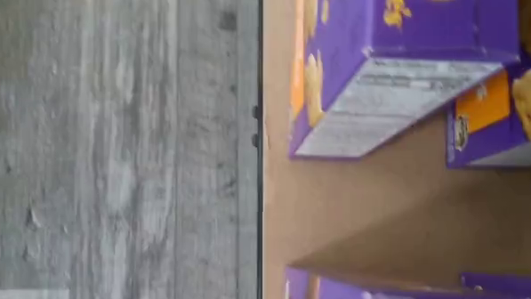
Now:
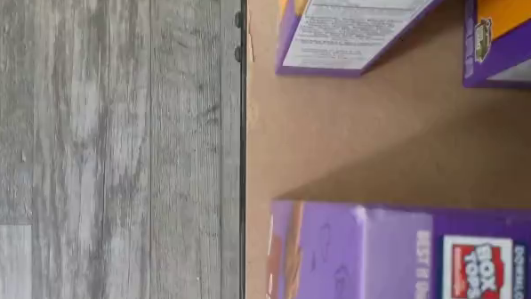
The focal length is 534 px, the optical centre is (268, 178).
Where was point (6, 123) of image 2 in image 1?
[50, 198]
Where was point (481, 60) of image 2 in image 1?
[460, 148]
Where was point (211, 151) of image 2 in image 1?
[228, 221]
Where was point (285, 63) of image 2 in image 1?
[296, 152]
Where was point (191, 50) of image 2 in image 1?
[212, 133]
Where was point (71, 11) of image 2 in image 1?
[109, 102]
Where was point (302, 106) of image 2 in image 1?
[310, 185]
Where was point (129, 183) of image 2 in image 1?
[157, 250]
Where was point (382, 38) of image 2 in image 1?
[377, 139]
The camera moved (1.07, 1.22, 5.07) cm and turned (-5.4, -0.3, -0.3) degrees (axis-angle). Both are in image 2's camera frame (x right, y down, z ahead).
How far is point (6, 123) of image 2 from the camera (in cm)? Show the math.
Match in image 1: (50, 198)
Lens distortion: small
Corrected for the turn = (50, 198) rotated by (5.4, 0.3, 0.3) degrees = (53, 147)
Parallax in x = 53 − 6 = 47 px
Pixels from centre = 53 − 268 = -215 px
Depth = (focal length × move right − pixels from centre × move ahead) / parallax = (534 × 1.07 − (-215) × 5.07) / 47 = (571.38 − (-1090.05)) / 47 = 1661.43 / 47 = 35.3 cm
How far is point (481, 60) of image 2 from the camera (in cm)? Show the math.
Match in image 1: (460, 148)
Lens distortion: small
Corrected for the turn = (460, 148) rotated by (5.4, 0.3, 0.3) degrees = (465, 98)
Parallax in y = 98 − 60 = 38 px
Pixels from centre = 98 − 178 = -80 px
Depth = (focal length × move down − pixels from centre × move ahead) / parallax = (534 × 1.22 − (-80) × 5.07) / 38 = (651.48 − (-405.6)) / 38 = 1057.08 / 38 = 27.8 cm
